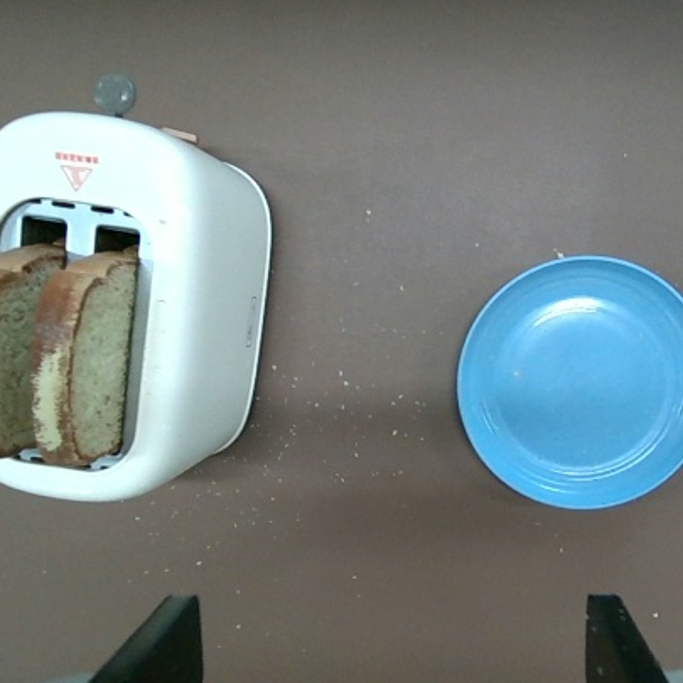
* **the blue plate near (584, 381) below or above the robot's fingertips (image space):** Above.
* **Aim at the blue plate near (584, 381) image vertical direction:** Up.
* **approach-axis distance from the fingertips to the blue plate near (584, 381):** 36.2 centimetres.
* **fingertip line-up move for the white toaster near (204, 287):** Left by 12.6 centimetres and up by 8.6 centimetres.
